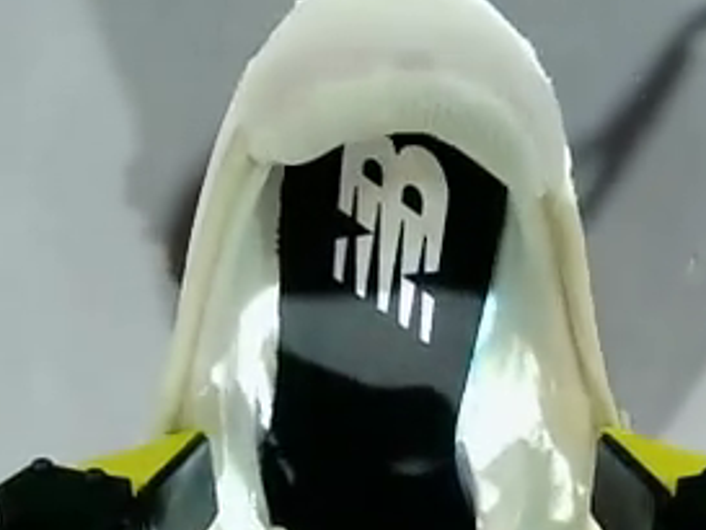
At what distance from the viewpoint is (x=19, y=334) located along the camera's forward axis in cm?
20.3

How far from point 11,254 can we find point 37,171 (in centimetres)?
3.7

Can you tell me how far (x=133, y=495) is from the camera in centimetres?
7.9

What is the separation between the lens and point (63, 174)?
188 millimetres

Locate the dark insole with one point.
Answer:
(381,402)

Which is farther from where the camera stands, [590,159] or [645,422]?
[645,422]

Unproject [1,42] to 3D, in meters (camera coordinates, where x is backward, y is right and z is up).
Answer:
(-0.174, -0.144, 0.086)

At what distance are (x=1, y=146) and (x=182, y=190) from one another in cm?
8.3

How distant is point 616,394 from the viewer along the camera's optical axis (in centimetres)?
21.1

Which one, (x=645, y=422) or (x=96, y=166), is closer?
(x=96, y=166)

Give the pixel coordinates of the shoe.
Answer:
[394, 115]

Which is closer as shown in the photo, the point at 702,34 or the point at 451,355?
the point at 451,355

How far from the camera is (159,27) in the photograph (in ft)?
0.576

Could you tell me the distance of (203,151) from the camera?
0.187 m

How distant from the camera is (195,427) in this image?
11.7cm

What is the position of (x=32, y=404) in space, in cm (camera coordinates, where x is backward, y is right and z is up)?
(-21.0, -14.4, -6.3)

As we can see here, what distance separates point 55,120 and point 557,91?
0.616 feet

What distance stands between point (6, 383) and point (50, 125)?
0.116 m

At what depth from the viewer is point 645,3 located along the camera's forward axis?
6.78 inches
